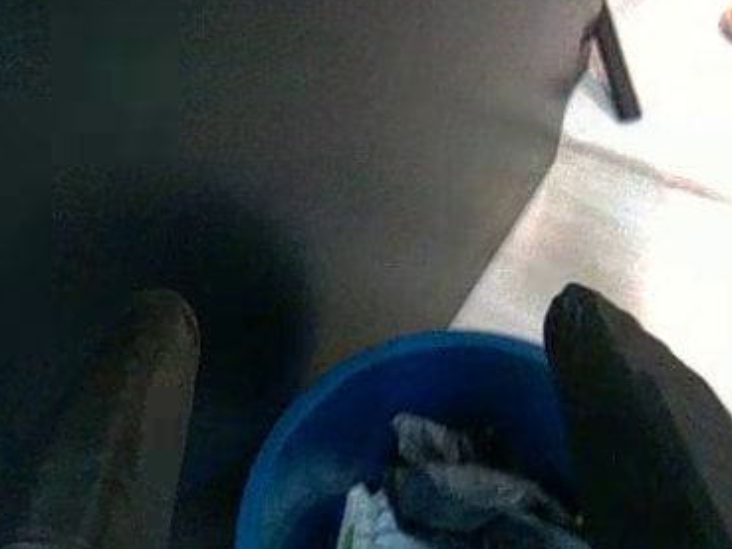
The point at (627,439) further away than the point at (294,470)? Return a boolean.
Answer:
False
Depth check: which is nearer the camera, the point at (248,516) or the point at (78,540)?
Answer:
The point at (78,540).
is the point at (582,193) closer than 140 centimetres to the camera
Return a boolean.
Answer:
True
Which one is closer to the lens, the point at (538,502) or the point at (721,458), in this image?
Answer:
The point at (721,458).
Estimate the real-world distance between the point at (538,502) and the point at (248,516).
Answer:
Approx. 17.1 centimetres.
